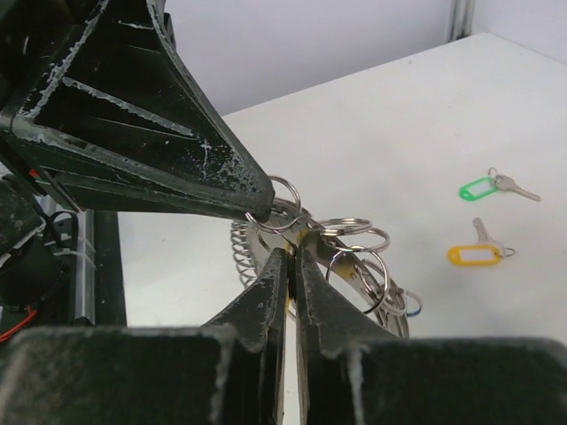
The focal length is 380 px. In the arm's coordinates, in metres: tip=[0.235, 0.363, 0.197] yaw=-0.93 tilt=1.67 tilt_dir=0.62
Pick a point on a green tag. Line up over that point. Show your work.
Green tag: at (479, 188)
Going straight down, the gripper lands at: (334, 415)
Gap right in the image ~ 0.183 m
Gap up in the image ~ 0.230 m
Image right, in the arm's axes = (cos(yaw), sin(yaw)) = (cos(-0.93), sin(-0.93)) = (0.598, -0.802)
Image up, in the arm's axes = (-sin(yaw), cos(yaw)) = (0.802, 0.598)
Move = gap right * image right + gap up * image up = 0.183 * (0.598, -0.802) + 0.230 * (0.802, 0.598) = (0.294, -0.009) m
New position = tip + move = (0.235, 0.363) + (0.294, -0.009) = (0.529, 0.354) m
Distance to move = sqrt(0.294**2 + (-0.009)**2) = 0.294 m
Lined up before the move (within 0.02 m)? 0.294 >= 0.02, so no
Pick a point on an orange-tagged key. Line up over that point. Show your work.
Orange-tagged key: at (466, 254)
Going straight down, the gripper lands at: (334, 415)
Gap right in the image ~ 0.139 m
Gap up in the image ~ 0.138 m
Image right, in the arm's axes = (cos(yaw), sin(yaw)) = (cos(-0.93), sin(-0.93)) = (0.598, -0.802)
Image up, in the arm's axes = (-sin(yaw), cos(yaw)) = (0.802, 0.598)
Move = gap right * image right + gap up * image up = 0.139 * (0.598, -0.802) + 0.138 * (0.802, 0.598) = (0.194, -0.029) m
New position = tip + move = (0.235, 0.363) + (0.194, -0.029) = (0.429, 0.334) m
Distance to move = sqrt(0.194**2 + (-0.029)**2) = 0.196 m
Lined up before the move (within 0.02 m)? 0.196 >= 0.02, so no
